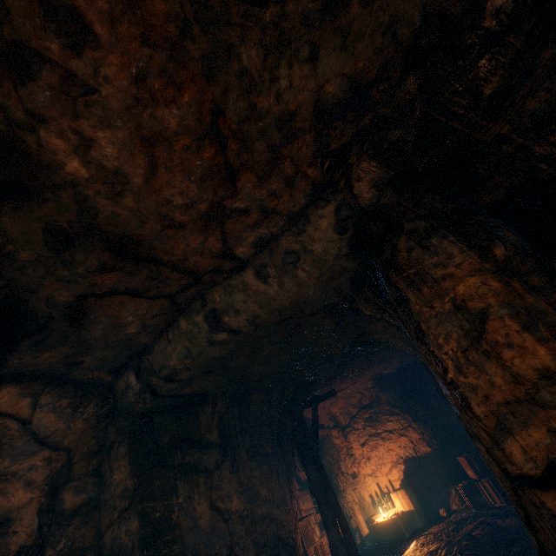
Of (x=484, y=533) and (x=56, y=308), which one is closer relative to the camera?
(x=56, y=308)

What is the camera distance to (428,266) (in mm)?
2967

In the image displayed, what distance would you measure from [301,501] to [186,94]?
14883 millimetres

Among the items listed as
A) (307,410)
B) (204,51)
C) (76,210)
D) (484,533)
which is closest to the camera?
(204,51)

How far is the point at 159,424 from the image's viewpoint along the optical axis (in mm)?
5625

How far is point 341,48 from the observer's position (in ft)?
8.62

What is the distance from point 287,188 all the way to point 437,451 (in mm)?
11156

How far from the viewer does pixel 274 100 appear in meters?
2.80

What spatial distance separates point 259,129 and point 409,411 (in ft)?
38.3

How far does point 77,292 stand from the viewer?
12.4ft

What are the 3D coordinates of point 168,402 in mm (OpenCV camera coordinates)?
(-2210, 2507, 5590)

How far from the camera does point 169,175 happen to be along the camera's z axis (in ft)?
9.98

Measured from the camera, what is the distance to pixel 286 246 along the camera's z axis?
4191 millimetres

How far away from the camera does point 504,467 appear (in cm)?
239

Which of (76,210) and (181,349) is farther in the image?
(181,349)

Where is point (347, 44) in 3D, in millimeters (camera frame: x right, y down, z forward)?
(659, -2199, 2621)

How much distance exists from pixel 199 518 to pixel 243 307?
404 centimetres

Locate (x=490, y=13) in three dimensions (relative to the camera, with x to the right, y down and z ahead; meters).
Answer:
(1.84, -2.30, 2.41)

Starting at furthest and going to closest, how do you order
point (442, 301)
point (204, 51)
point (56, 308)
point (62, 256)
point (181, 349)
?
point (181, 349)
point (56, 308)
point (62, 256)
point (442, 301)
point (204, 51)

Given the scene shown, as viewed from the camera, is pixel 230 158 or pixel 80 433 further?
pixel 80 433

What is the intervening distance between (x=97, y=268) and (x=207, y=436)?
434 centimetres

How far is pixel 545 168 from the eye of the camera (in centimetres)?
290

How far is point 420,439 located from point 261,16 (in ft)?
41.7
